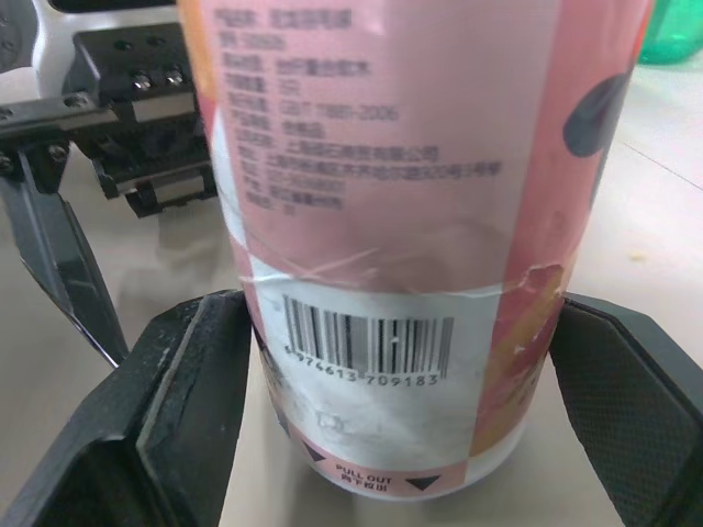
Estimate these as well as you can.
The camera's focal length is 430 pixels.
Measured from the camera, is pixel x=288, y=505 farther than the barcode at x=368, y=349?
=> Yes
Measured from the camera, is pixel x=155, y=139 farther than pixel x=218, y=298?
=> Yes
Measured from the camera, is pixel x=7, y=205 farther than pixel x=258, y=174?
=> Yes
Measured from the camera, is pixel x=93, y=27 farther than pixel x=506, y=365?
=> Yes
